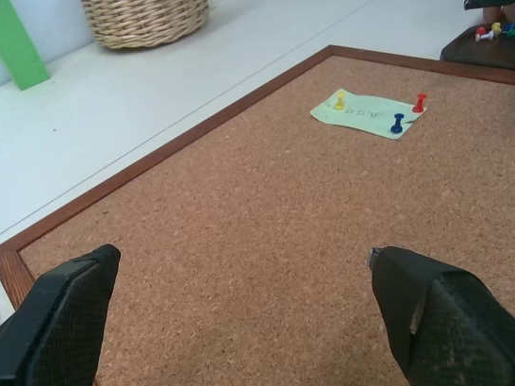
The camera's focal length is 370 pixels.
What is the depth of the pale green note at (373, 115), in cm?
30.8
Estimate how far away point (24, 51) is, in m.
0.54
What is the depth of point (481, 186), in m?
0.21
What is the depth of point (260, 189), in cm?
25.5
